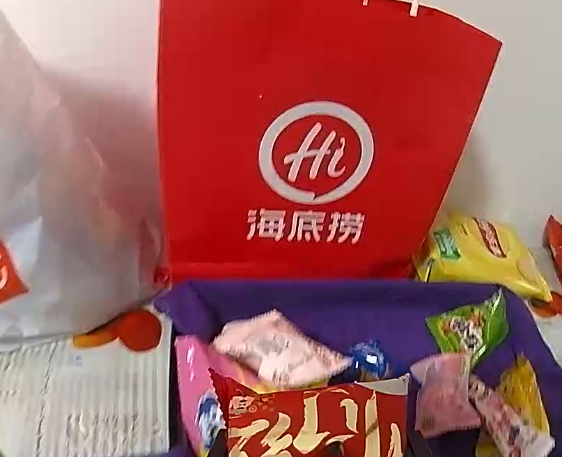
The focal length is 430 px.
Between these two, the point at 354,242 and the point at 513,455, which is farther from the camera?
the point at 354,242

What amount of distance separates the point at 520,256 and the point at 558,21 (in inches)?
11.50

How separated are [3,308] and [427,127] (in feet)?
1.140

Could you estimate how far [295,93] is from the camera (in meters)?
0.281

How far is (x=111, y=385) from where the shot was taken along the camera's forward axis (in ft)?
0.996

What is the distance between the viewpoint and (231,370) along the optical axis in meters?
0.243

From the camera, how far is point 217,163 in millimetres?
307

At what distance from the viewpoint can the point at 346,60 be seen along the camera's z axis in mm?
268

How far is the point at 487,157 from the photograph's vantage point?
1.547 ft

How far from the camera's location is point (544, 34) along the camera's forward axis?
38.4cm

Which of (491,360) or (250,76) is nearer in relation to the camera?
(250,76)

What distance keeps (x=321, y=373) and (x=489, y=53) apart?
0.247 m

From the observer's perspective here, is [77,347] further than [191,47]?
Yes

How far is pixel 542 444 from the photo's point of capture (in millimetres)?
220

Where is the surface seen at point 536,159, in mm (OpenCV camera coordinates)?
(322, -107, 481)

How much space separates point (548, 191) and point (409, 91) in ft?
1.183

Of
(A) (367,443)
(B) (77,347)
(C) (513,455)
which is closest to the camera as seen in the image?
(A) (367,443)

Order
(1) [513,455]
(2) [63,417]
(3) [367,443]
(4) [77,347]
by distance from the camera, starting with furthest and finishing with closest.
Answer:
(4) [77,347], (2) [63,417], (1) [513,455], (3) [367,443]

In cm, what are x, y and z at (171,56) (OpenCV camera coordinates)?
(-6.9, -11.2, 25.2)

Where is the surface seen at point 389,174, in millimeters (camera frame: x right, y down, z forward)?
(83, -44, 325)

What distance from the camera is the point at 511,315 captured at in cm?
37.9

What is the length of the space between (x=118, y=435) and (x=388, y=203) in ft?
0.904

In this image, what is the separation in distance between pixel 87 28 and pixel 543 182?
55.9cm
